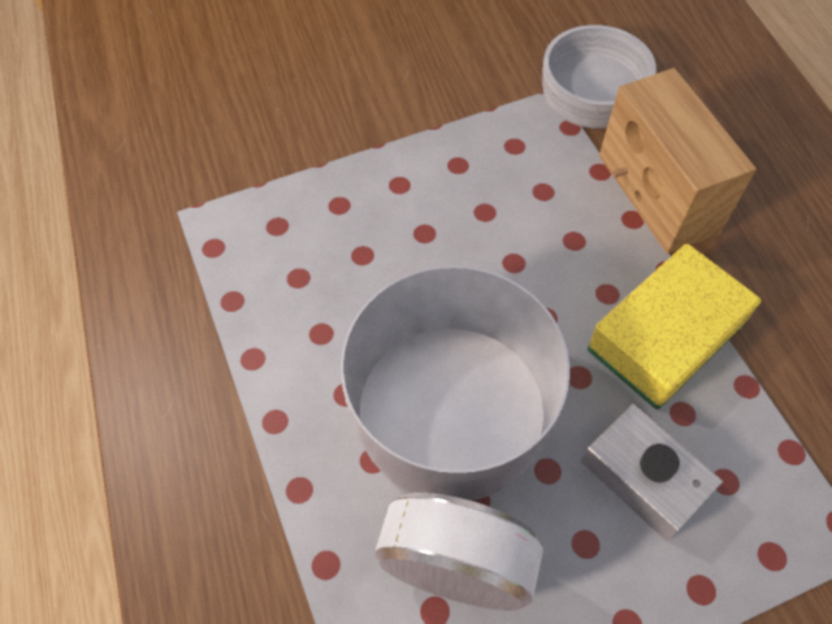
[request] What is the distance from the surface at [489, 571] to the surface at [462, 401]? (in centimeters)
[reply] 14cm
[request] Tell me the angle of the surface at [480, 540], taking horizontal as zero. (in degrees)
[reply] 13 degrees
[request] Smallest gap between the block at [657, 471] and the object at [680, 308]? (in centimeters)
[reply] 2cm
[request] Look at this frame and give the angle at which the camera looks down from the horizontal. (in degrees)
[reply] 61 degrees
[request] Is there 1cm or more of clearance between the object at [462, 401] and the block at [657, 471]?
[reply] yes
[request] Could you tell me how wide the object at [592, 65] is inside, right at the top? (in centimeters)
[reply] 8cm
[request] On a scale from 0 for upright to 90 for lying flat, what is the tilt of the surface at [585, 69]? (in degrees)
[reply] 90 degrees
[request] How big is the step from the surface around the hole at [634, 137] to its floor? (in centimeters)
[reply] 1cm
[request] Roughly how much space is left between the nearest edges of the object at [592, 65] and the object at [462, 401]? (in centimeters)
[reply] 20cm
